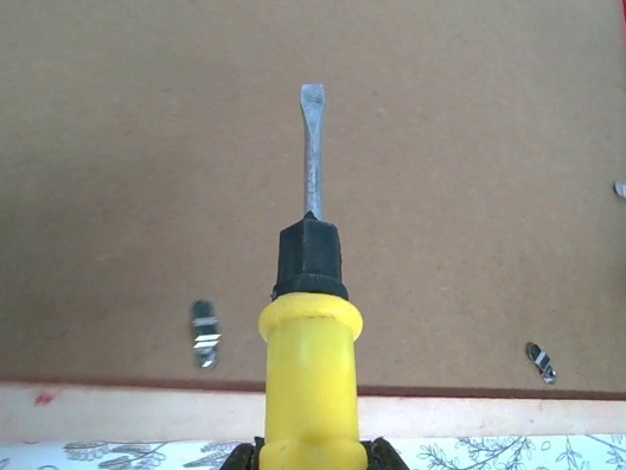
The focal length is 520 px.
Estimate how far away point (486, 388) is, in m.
0.225
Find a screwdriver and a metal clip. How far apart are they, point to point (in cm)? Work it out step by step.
Screwdriver: at (312, 457), depth: about 7.8 cm
Metal clip: at (204, 317), depth: about 18.5 cm
Offset across the image: about 3.9 cm
Depth offset = 18.5 - 7.8 = 10.7 cm
Straight-line distance = sqrt(offset across the image^2 + depth offset^2) = sqrt(3.9^2 + 10.7^2) = 11.4 cm
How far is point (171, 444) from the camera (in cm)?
17.3
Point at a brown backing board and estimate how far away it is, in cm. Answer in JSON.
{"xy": [50, 177], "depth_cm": 17.0}
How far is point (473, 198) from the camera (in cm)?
24.0
